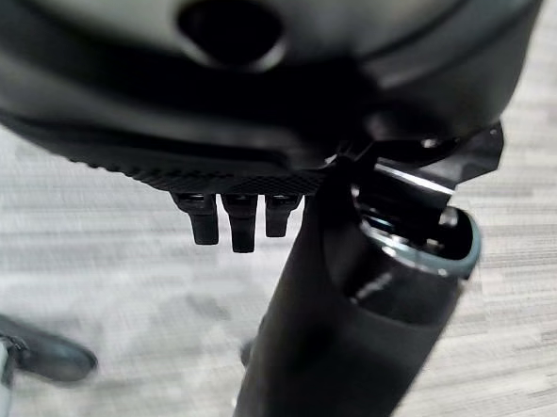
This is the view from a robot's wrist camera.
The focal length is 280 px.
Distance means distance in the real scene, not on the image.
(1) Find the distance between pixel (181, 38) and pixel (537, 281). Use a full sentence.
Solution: The distance separating pixel (181, 38) and pixel (537, 281) is roughly 94.3 cm.
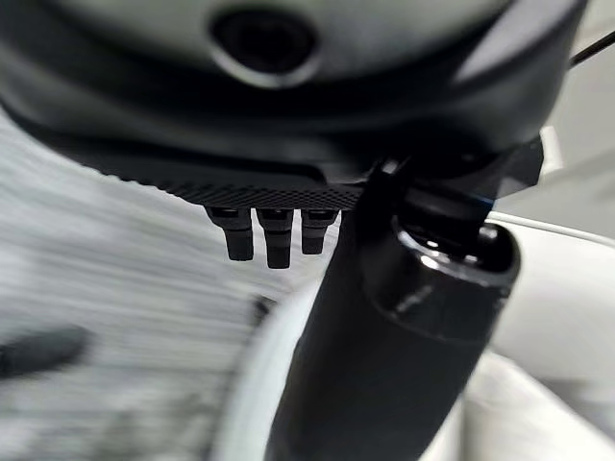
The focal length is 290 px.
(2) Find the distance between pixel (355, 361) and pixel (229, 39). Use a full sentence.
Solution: The distance separating pixel (355, 361) and pixel (229, 39) is roughly 7.6 cm.
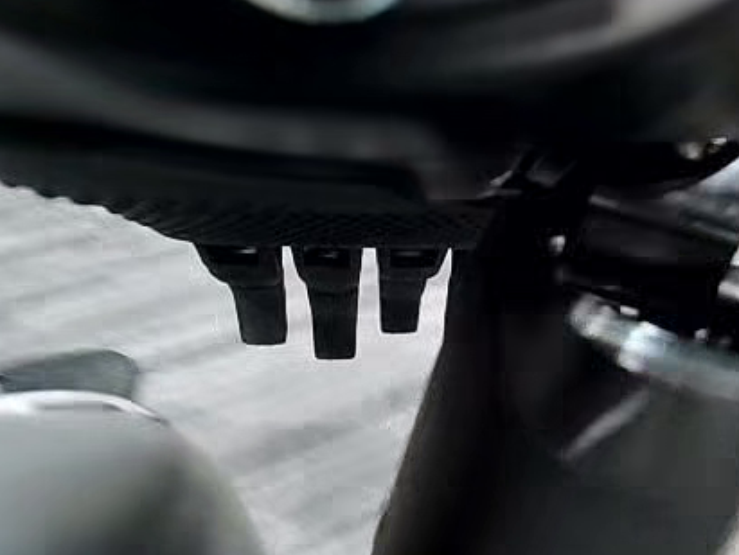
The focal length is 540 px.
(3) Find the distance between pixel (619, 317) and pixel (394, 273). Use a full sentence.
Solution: The distance separating pixel (619, 317) and pixel (394, 273) is roughly 8.4 cm.
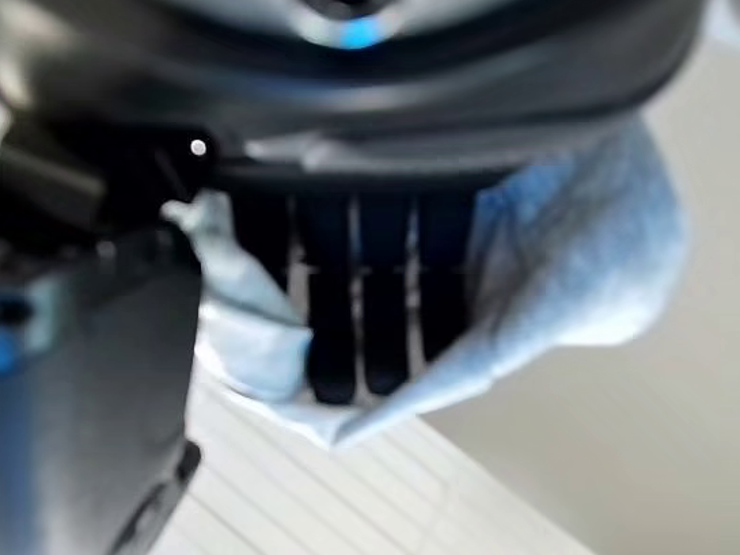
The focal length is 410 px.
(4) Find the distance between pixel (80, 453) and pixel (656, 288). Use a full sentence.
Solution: The distance separating pixel (80, 453) and pixel (656, 288) is roughly 12.1 cm.
